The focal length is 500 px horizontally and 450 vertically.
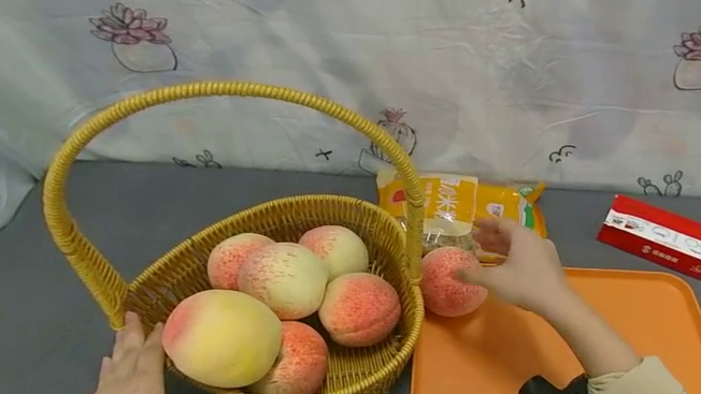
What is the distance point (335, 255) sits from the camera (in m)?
0.49

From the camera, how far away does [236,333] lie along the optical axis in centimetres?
35.4

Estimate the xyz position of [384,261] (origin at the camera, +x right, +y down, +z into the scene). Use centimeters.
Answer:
(3.6, 7.9, 54.4)

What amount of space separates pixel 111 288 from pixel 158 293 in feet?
0.26

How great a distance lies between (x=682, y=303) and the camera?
0.48 meters

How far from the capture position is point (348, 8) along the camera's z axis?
0.54 m

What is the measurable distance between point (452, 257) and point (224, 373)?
23.3 cm

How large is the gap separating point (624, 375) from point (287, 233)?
0.37m

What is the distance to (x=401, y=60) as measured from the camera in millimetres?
577

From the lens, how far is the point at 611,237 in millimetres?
555

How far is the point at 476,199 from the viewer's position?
23.44 inches

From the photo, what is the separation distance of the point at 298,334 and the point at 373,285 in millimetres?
81

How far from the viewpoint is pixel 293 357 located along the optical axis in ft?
1.30

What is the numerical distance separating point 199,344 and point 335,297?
0.414 ft

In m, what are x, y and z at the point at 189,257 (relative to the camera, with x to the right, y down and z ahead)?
(-0.152, 0.066, 0.509)

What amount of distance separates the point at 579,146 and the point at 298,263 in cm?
40.1

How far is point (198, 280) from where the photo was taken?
52.7 cm

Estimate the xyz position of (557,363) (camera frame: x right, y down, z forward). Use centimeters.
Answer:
(19.9, 17.8, 44.4)
